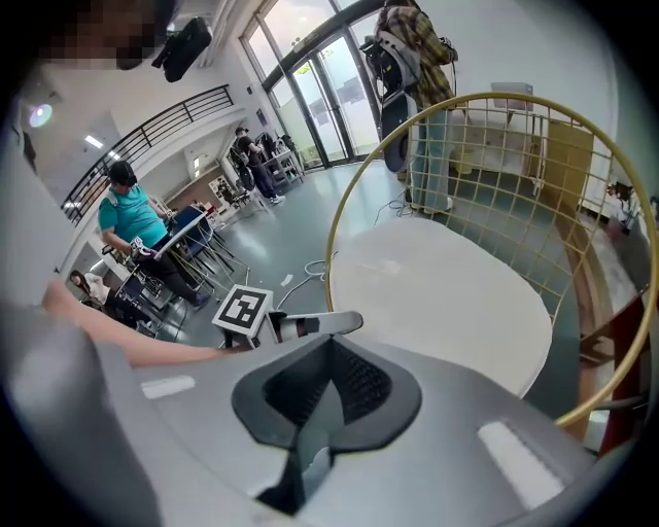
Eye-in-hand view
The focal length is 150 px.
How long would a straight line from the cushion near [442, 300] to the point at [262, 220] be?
~252.5 centimetres.
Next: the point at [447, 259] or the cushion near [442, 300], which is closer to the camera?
The cushion near [442, 300].
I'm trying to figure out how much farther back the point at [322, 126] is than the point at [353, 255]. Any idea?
~222.6 centimetres.
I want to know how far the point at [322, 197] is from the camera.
~200.6 centimetres.
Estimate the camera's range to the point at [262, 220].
~228.1 centimetres.
